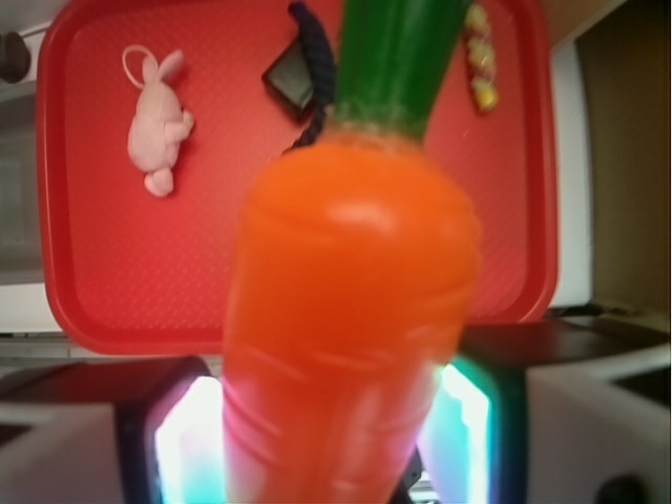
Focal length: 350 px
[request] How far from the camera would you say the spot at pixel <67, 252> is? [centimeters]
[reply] 27.6 cm
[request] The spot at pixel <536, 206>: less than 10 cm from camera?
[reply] no
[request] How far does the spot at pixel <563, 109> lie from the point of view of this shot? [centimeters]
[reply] 26.0 cm
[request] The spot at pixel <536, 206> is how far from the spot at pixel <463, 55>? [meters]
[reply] 0.129 m
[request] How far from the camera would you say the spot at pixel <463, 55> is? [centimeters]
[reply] 25.6 cm
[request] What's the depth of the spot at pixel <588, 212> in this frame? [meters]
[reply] 0.266 m
